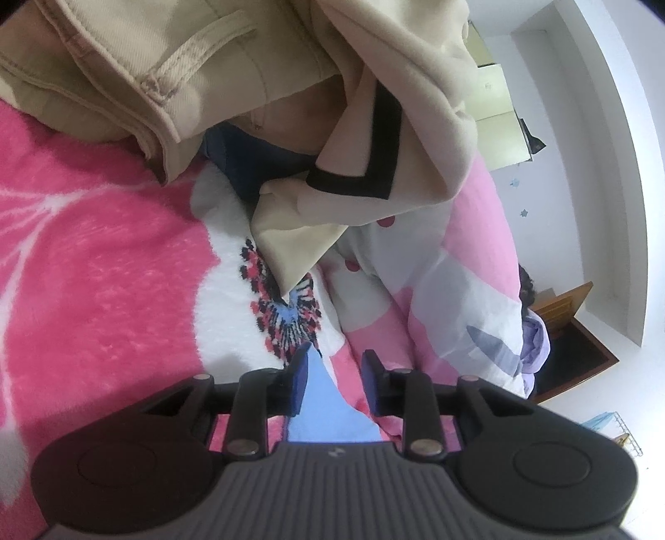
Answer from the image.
The point at [545, 294] has a depth from the camera of 214 centimeters.
Ranking the point at [567, 289] and the point at [373, 173] by depth, the farther comes out as the point at [567, 289].
Measured from the camera, the point at [341, 322] is 36 centimeters away.
